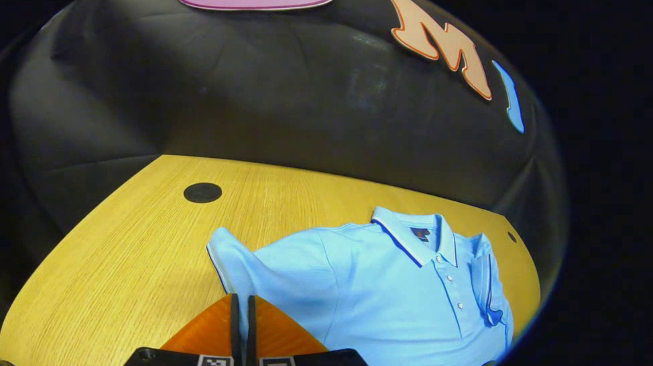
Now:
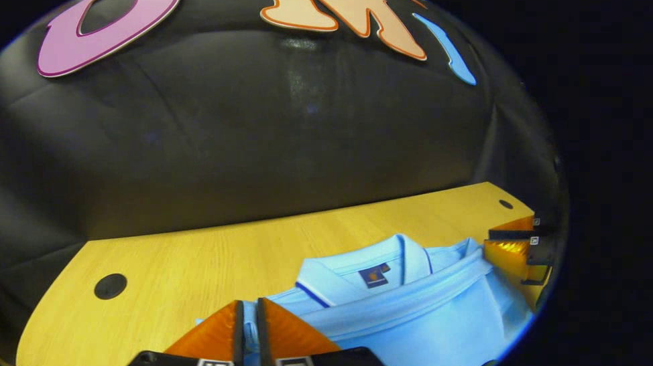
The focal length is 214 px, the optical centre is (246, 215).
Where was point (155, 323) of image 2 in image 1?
[260, 227]
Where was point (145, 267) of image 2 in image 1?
[239, 182]
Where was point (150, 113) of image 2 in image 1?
[290, 64]
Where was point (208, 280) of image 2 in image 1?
[303, 203]
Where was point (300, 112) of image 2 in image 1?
[395, 105]
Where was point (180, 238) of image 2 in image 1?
[271, 169]
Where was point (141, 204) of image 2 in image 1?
[249, 131]
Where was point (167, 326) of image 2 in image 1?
[273, 231]
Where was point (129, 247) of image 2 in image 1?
[219, 166]
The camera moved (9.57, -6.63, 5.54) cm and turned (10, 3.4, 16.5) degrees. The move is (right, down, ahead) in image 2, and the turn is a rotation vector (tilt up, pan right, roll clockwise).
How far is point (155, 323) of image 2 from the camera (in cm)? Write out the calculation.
Same point in image 1: (260, 227)
Lens distortion: too large to triangulate
Depth ≈ 16.5 cm
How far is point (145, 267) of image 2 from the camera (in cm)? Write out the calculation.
Same point in image 1: (239, 182)
Lens distortion: too large to triangulate
Depth ≈ 23.7 cm
